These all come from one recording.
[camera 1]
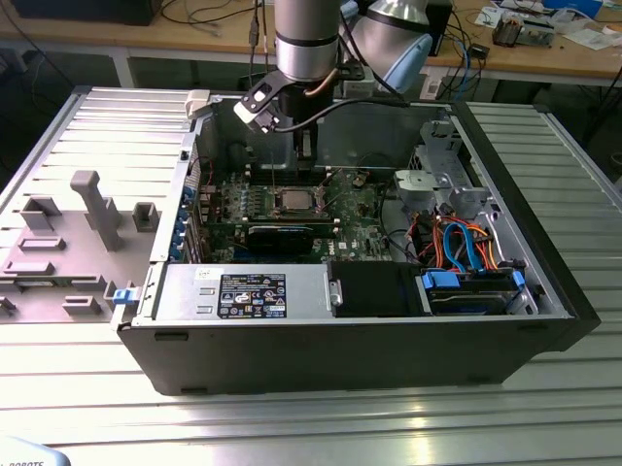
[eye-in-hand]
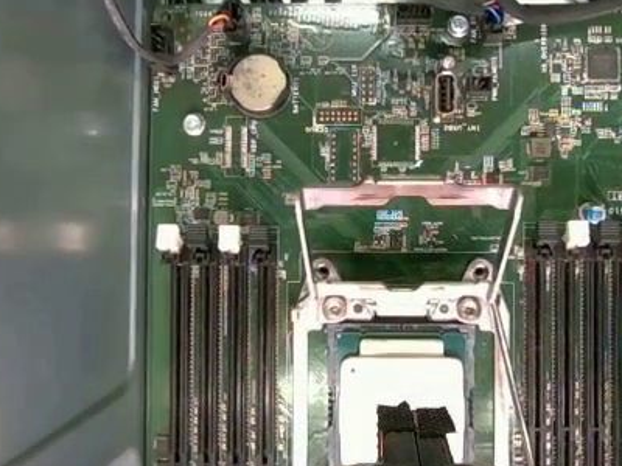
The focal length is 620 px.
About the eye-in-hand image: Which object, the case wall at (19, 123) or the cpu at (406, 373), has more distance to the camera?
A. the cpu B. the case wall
A.
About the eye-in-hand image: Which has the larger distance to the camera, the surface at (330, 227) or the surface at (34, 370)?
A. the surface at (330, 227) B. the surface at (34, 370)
A.
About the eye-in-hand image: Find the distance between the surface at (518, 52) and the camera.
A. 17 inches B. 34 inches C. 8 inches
C.
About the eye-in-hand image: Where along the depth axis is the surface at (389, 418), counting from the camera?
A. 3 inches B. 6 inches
B.
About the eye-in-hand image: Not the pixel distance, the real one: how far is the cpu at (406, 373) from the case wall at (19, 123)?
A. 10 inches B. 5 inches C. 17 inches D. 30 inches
B.
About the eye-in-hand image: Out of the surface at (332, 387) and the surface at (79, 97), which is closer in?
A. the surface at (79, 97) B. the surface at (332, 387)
A.
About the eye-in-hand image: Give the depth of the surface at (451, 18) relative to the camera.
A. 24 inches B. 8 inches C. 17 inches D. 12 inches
B.
